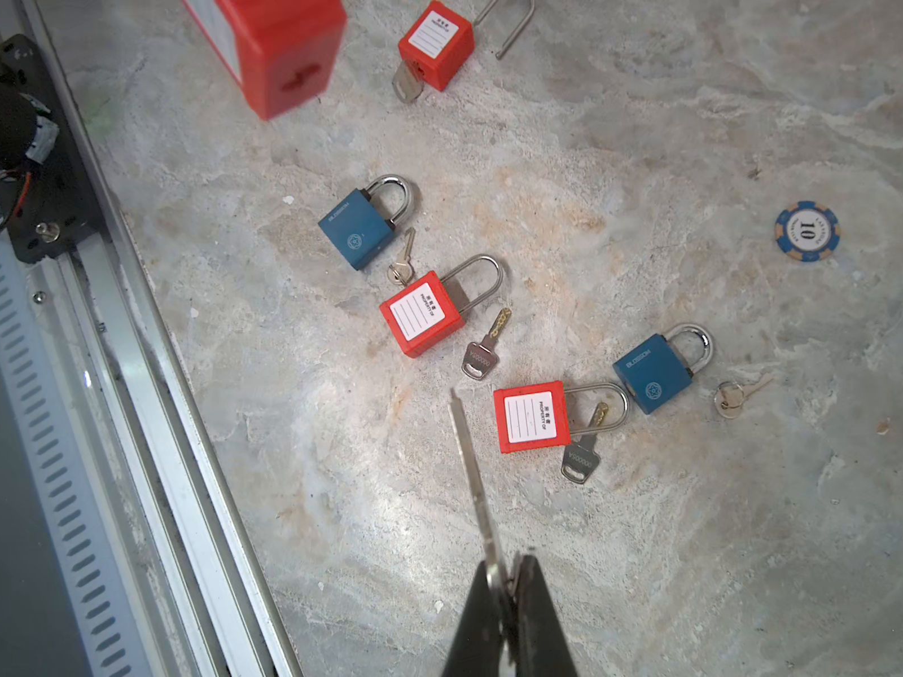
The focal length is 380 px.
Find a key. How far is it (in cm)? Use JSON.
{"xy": [481, 358], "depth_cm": 26.9}
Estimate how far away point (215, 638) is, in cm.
26.6
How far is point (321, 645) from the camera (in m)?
0.257
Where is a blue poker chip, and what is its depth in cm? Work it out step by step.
Position in the image: (808, 227)
Opposite edges: (807, 201), (807, 261)
Span in pixels = 261 - 201 = 60 px
True span: about 4.0 cm
Depth = focal length * true span / span in pixels = 380 * 4.0 / 60 = 25.3 cm
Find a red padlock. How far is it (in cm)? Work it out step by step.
Position in the image: (421, 313)
Opposite edges: (428, 273), (463, 326)
Span in pixels = sqrt((463 - 428)^2 + (326 - 273)^2) = 64 px
True span: about 4.2 cm
Depth = focal length * true span / span in pixels = 380 * 4.2 / 64 = 24.9 cm
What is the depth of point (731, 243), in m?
0.265
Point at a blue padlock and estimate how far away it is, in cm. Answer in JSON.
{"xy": [654, 374], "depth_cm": 24.4}
